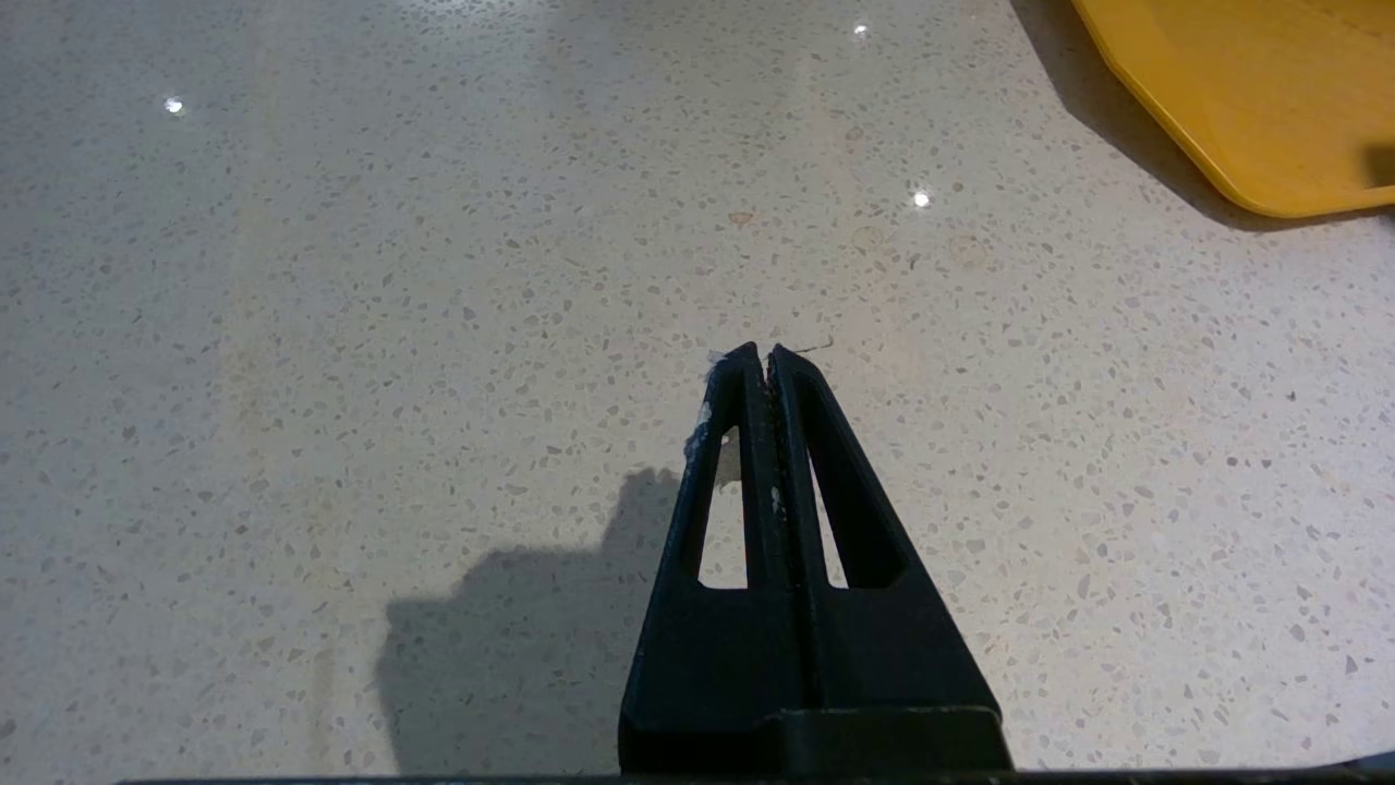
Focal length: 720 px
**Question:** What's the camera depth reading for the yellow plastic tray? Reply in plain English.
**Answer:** The yellow plastic tray sits about 29.3 cm away.

